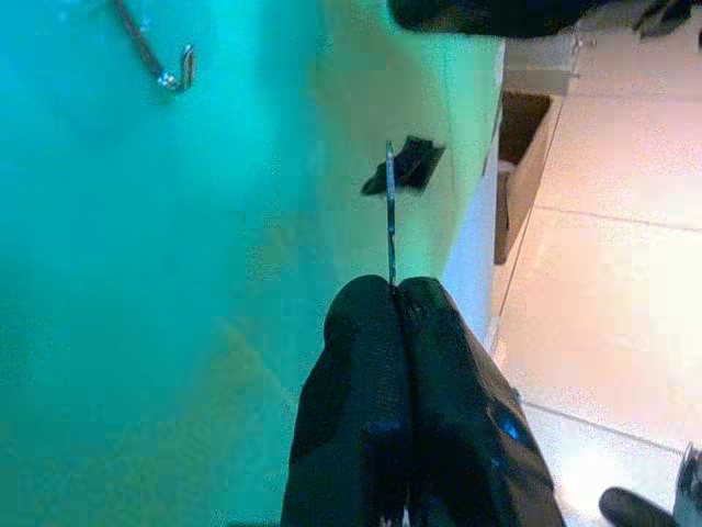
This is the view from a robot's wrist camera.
> Give the depth of point <423, 337> relative to the camera.
0.072 m.
> Tell me: point <431, 447> or point <358, 291>, which is nearer the camera?
Point <431, 447>.
> Could you estimate how far point <620, 331> is from the camera?
0.881 m.
> How far is point <358, 291> located from point <431, 447>?
0.035 m.
> How far would I have to move to get from point <502, 388> to point <423, 337> in a straight line?
0.014 m.
> Distance of point <418, 425> relative to point <620, 331>?
0.975 m.
> What's the depth to point <418, 425>?
0.062 m.
